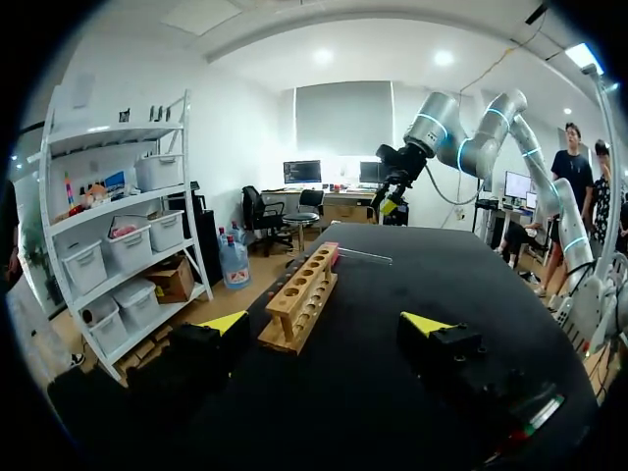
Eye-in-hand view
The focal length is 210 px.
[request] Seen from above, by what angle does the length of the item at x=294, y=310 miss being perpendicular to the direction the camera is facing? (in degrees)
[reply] 64
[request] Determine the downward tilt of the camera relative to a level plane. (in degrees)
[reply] 18
